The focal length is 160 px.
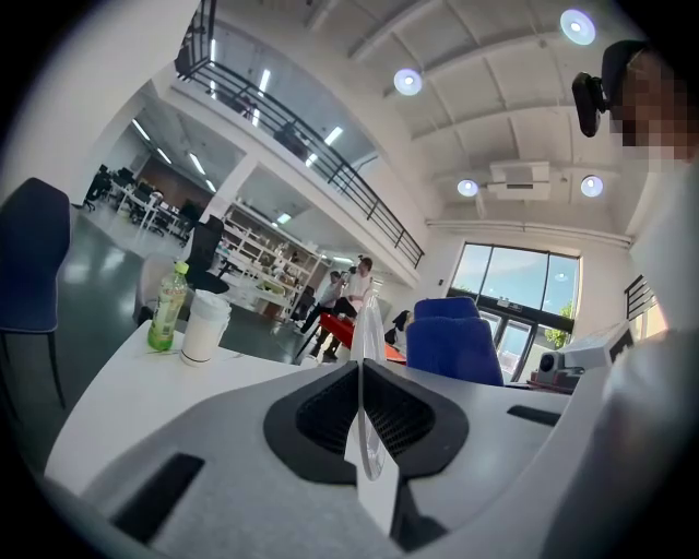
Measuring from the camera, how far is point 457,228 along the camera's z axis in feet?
15.59

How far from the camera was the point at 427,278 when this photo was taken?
504.2cm

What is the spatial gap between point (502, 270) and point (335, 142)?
657.6 cm

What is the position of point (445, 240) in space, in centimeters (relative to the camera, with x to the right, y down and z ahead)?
(305.4, -132.1, 519.0)

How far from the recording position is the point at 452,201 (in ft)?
16.85

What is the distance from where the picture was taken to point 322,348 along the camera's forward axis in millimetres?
2679

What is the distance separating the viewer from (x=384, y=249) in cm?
413.6

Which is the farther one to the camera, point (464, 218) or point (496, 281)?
point (464, 218)

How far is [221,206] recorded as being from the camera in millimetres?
2050

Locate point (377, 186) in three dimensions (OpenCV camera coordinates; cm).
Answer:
(58.6, -252.1, 410.8)

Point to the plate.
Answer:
(366, 326)

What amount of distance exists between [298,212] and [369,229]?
6.127 feet

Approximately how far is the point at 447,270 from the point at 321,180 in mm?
4245

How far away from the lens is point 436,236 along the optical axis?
5.49m

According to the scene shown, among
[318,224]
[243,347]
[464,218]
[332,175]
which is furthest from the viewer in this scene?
[464,218]

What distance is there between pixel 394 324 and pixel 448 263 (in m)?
2.56

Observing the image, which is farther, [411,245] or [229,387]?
[411,245]

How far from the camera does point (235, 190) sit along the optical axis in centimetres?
213.4
